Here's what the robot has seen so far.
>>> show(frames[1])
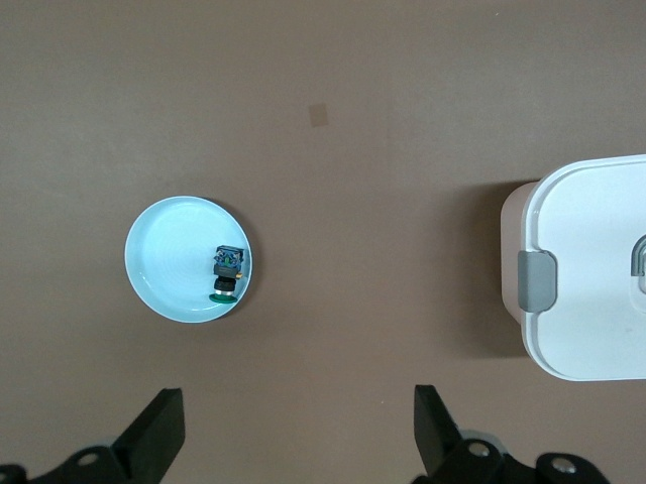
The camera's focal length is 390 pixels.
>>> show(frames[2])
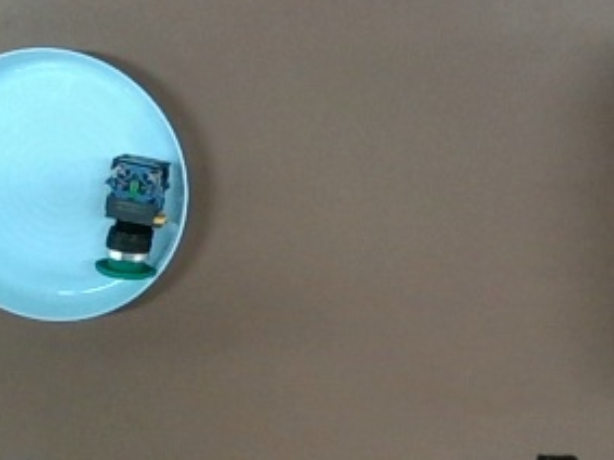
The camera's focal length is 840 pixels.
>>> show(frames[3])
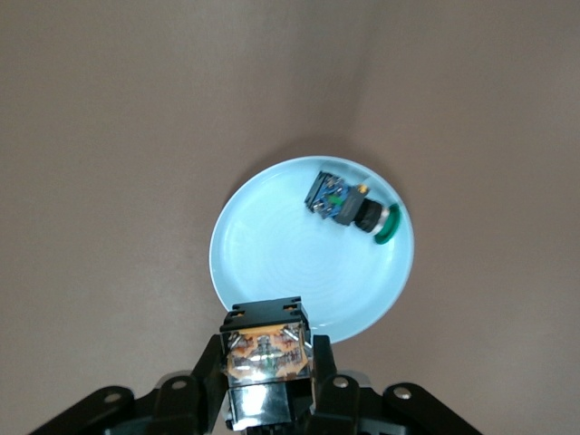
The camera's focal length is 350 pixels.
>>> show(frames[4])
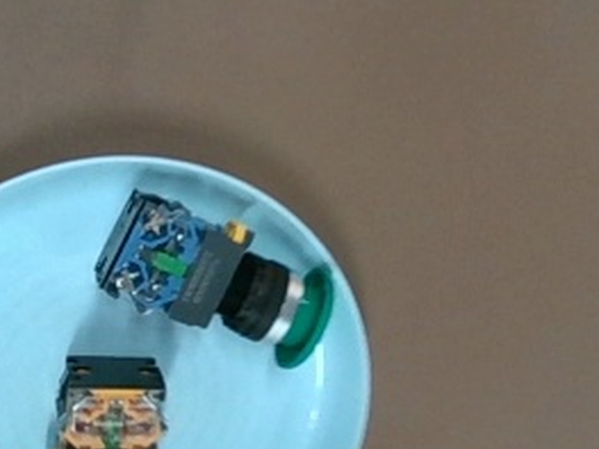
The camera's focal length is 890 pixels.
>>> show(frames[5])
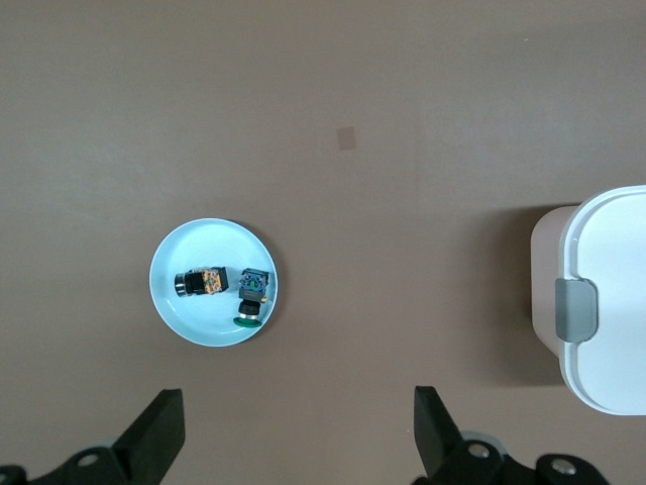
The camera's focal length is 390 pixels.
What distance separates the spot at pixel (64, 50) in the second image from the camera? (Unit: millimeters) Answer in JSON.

{"answer_mm": 545}

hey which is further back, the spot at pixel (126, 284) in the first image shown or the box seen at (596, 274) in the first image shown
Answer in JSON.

{"answer": "spot at pixel (126, 284) in the first image shown"}

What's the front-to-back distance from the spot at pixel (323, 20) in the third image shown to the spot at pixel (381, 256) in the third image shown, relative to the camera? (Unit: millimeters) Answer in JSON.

{"answer_mm": 63}

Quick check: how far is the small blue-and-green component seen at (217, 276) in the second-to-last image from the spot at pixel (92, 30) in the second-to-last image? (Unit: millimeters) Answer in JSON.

{"answer_mm": 94}

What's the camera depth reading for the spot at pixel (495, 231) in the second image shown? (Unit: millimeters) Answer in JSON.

{"answer_mm": 566}

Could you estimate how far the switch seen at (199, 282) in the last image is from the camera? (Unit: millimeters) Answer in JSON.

{"answer_mm": 547}

